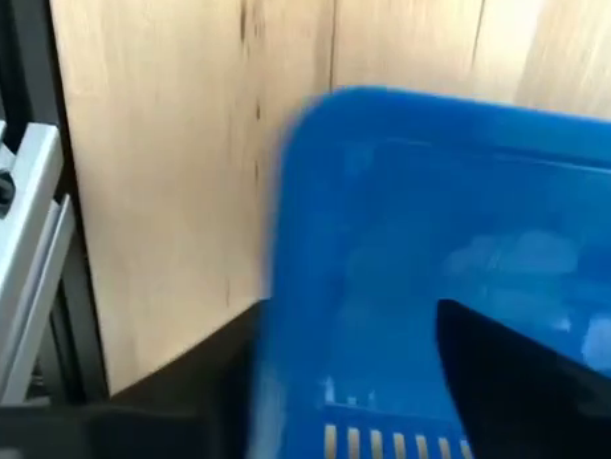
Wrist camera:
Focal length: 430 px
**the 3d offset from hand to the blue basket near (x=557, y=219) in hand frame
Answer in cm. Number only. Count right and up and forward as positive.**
[+4.7, +2.4, +0.4]

